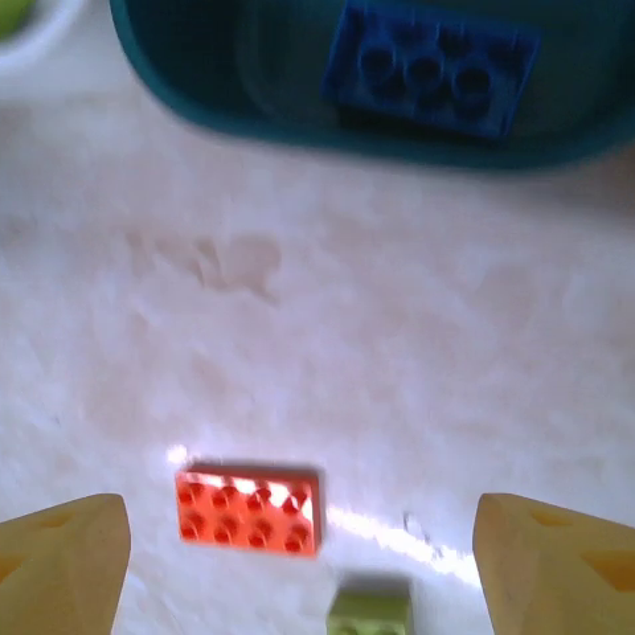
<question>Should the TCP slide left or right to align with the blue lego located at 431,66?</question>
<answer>Aligning the TCP with the blue lego located at 431,66 requires a shift to the right.</answer>
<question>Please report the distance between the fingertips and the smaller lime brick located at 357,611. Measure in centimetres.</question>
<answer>The distance separating the smaller lime brick located at 357,611 from the fingertips is 14.4 centimetres.</answer>
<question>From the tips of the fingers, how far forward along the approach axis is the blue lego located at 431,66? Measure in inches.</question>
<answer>Only counting the approach direction, the blue lego located at 431,66 is forward of the fingertip plane by 4.7 inches.</answer>
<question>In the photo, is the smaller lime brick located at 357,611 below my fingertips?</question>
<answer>Yes.</answer>
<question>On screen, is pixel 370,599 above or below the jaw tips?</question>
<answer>In the camera image, pixel 370,599 is below the jaw tips.</answer>
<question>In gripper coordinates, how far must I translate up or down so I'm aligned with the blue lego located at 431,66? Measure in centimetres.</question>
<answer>The up/down move of the end effector in its own frame that lines it up with the blue lego located at 431,66 is 7.4 centimetres up.</answer>
